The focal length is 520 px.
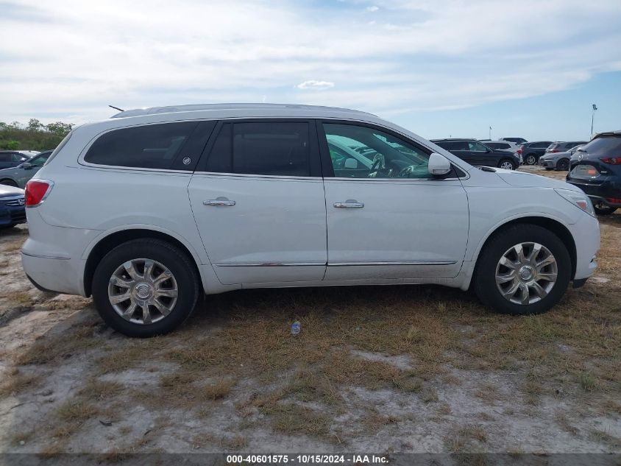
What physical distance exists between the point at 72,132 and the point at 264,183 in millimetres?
1637

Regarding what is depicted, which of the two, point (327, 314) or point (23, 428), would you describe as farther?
point (327, 314)

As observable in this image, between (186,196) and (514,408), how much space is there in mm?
2713

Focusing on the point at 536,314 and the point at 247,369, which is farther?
the point at 536,314

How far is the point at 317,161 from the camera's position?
425cm

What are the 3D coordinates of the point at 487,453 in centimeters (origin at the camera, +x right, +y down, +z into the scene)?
(90, 112, 263)

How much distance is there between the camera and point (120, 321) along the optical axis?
406 cm

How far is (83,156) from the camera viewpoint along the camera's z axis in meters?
4.10

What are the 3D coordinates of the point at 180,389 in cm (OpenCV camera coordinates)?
(-83, 99, 331)

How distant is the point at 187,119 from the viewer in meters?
4.23

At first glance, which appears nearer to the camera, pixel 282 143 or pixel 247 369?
pixel 247 369

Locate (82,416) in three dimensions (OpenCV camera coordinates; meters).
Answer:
(-1.31, 1.05, 2.99)

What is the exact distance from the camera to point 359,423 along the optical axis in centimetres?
290

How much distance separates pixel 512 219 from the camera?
14.2ft

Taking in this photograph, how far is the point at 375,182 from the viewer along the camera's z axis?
4.25m

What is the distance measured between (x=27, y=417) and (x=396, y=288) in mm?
3392

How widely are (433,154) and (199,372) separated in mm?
2460

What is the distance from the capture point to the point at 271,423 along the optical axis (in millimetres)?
2910

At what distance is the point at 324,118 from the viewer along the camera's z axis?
4.37 metres

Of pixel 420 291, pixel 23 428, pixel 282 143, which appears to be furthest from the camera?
pixel 420 291

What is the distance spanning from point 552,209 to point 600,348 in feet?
3.97

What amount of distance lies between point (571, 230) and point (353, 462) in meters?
2.99

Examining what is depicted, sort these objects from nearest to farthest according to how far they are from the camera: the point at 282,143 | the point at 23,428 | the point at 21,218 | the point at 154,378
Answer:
1. the point at 23,428
2. the point at 154,378
3. the point at 282,143
4. the point at 21,218
